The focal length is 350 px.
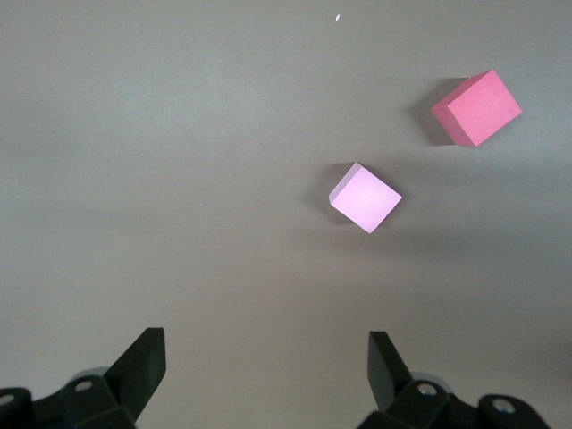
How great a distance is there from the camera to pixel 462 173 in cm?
46.5

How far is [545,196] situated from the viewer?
46.3 cm

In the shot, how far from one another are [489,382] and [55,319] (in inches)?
27.95

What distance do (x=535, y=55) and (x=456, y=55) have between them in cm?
9.5

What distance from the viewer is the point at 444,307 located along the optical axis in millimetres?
512

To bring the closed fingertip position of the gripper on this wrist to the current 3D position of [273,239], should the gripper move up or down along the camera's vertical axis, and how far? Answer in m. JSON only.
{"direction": "up", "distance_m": 0.032}

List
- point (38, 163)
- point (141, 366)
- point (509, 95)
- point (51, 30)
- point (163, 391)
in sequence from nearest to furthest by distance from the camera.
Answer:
point (141, 366) → point (509, 95) → point (51, 30) → point (38, 163) → point (163, 391)

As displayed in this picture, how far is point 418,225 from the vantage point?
1.596ft

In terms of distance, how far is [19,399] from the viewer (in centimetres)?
9.6

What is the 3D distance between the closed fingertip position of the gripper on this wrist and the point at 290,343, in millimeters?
408

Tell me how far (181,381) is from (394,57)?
59.4cm

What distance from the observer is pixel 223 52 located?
1.492 ft

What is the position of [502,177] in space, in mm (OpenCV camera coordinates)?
(287, -55, 462)

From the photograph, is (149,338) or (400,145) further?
(400,145)

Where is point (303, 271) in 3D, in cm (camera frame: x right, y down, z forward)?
(2.2, 7.9, 51.7)

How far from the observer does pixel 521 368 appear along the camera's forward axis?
20.64 inches

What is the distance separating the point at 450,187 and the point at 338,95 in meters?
0.196

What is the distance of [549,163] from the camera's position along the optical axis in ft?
1.485

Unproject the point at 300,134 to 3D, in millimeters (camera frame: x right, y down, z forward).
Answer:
(16, -114, 471)

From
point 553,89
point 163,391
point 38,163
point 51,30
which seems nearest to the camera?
point 553,89

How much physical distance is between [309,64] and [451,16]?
18.2 cm

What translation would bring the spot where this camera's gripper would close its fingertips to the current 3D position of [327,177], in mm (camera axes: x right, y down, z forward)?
(64, -119, 317)

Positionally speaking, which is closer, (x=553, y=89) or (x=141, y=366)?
(x=141, y=366)

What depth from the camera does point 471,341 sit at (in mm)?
521

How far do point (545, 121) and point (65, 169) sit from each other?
0.668m

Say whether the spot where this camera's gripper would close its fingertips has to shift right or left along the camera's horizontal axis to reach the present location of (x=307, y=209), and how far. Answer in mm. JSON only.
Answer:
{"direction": "right", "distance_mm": 36}

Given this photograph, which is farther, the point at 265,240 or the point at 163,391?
the point at 163,391
